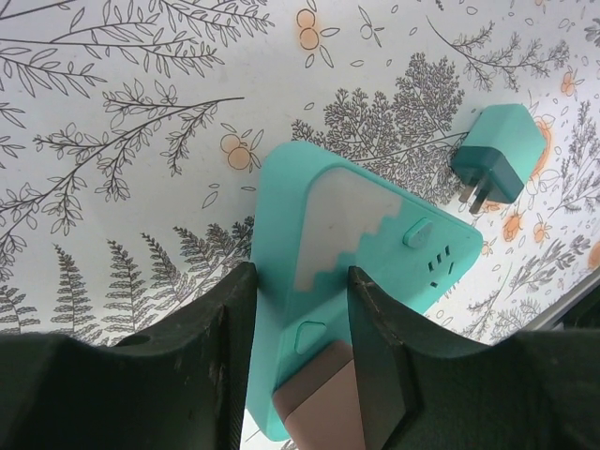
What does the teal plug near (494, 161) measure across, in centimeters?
Something like 4.4 centimeters.
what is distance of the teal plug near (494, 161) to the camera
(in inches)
Estimated at 7.8 inches.
